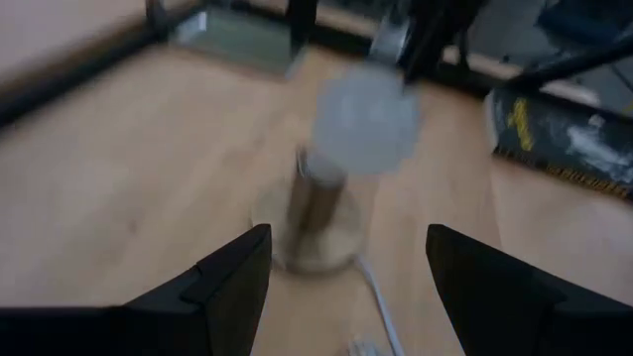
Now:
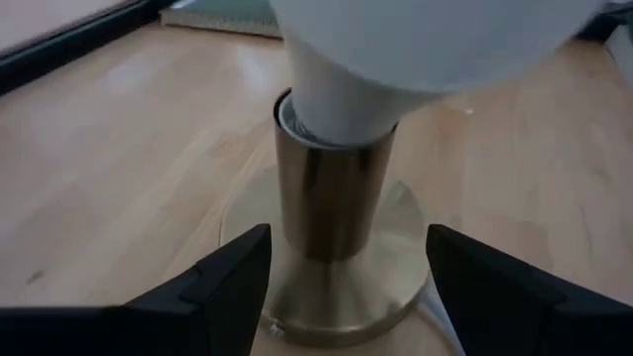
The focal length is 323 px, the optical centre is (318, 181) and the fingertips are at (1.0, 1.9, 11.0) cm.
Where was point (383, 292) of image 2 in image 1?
[334, 253]
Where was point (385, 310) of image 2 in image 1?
[338, 263]
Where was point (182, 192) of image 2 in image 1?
[214, 184]
